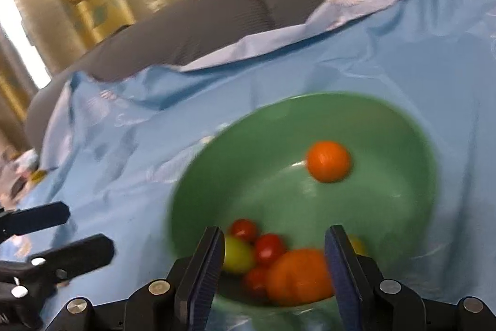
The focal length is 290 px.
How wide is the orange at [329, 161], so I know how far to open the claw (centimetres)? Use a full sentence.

Width-wise, the orange at [329, 161] comes in at 4.2 centimetres.

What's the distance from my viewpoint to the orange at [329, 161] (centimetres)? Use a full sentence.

The camera sees the orange at [329, 161] at a depth of 26.1 centimetres.

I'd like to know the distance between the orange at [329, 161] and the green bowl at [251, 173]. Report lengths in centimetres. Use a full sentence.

The estimated distance from the green bowl at [251, 173] to the orange at [329, 161] is 8.2 centimetres.

